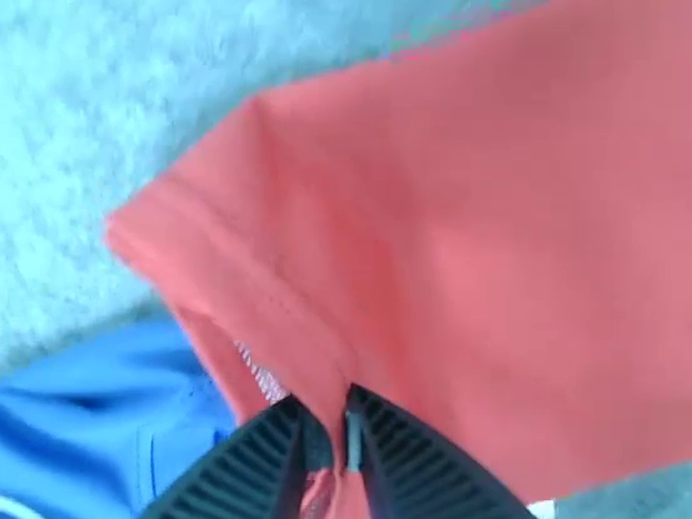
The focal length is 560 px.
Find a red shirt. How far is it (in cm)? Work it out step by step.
Position in the image: (533, 250)
Edge pixels: (414, 53), (569, 492)
Size in pixels = sqrt((569 - 414)^2 + (492 - 53)^2) = 466 px
Real size ≈ 13.7 cm
Depth = focal length * real size / size in pixels = 560 * 13.7 / 466 = 16.5 cm
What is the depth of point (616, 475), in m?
0.174
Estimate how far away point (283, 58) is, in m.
0.165
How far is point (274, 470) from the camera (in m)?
0.103
